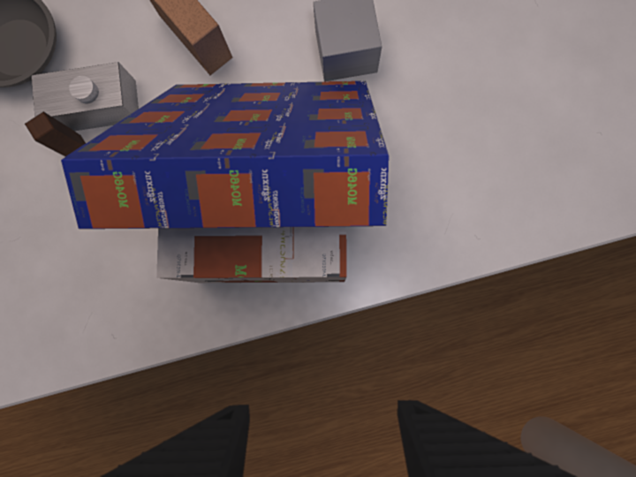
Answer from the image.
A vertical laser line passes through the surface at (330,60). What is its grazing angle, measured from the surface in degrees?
0 degrees
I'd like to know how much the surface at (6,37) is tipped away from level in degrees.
0 degrees
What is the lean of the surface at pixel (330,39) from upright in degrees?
90 degrees
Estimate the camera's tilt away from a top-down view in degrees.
7 degrees
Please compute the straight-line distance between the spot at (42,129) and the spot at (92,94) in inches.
2 inches
